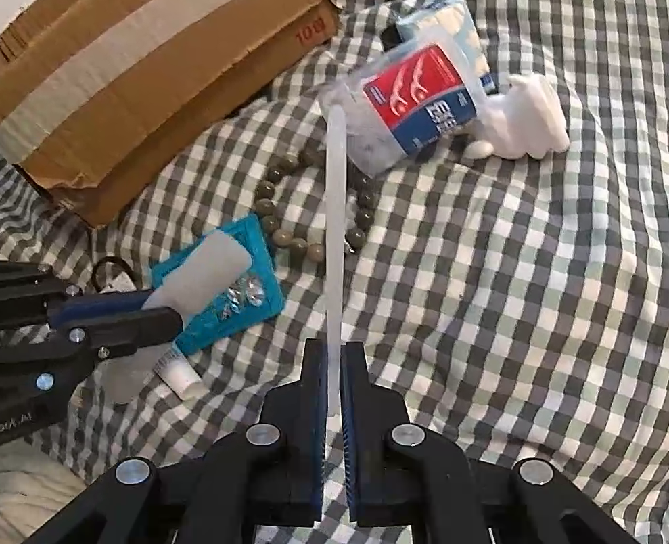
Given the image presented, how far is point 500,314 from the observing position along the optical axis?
20.8 centimetres

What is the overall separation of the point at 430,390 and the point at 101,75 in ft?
0.876

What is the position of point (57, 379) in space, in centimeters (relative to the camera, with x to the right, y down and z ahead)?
(-10.9, 4.4, 13.4)

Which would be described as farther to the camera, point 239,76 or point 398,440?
point 239,76

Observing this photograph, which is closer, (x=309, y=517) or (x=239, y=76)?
(x=309, y=517)

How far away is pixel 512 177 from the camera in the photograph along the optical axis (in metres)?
0.246

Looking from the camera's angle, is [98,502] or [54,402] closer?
[98,502]

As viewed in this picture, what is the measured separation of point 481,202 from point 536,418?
0.127 m

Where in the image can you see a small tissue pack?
(448,21)

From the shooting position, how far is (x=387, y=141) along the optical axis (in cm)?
24.0

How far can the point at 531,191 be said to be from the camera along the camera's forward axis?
9.34 inches

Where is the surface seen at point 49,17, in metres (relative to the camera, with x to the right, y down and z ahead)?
(-0.298, -0.258, 0.293)

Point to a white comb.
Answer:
[335, 209]

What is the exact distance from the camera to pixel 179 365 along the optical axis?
0.764 ft

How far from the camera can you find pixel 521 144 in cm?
23.9

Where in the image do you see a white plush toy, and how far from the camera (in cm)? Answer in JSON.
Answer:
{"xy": [529, 118], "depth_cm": 22.7}

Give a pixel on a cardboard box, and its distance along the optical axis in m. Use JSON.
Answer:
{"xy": [156, 40], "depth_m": 0.221}

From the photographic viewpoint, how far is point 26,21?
0.278 m

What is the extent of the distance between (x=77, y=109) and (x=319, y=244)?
0.174m

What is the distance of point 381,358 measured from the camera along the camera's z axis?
229 millimetres

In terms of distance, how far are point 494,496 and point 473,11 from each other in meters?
0.400
